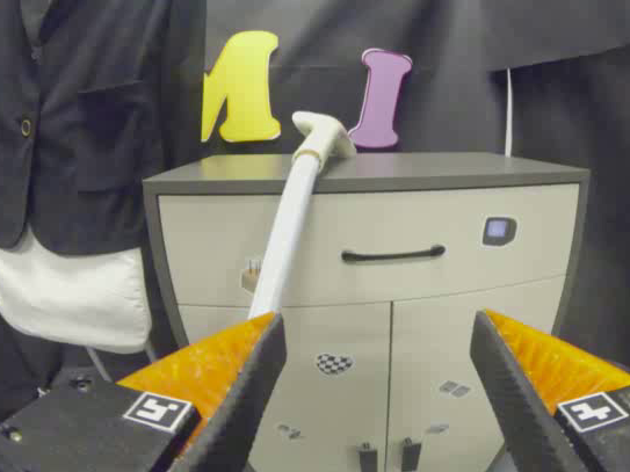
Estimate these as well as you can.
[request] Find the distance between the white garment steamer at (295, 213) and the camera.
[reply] Approx. 0.333 m
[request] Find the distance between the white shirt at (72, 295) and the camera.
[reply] Approx. 0.464 m
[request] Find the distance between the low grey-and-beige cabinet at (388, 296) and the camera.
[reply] Approx. 0.420 m
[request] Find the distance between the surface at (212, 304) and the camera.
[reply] Approx. 0.426 m
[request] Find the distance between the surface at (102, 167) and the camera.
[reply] Approx. 0.436 m
